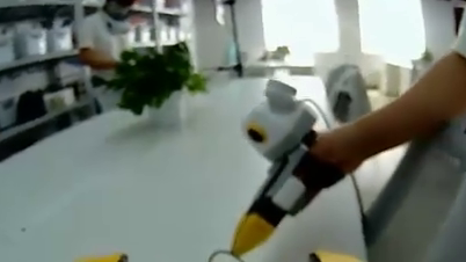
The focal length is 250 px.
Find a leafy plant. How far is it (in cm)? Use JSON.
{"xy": [151, 75], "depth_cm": 79.8}
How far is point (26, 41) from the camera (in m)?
1.50
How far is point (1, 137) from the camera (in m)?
1.45
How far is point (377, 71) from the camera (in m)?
4.21
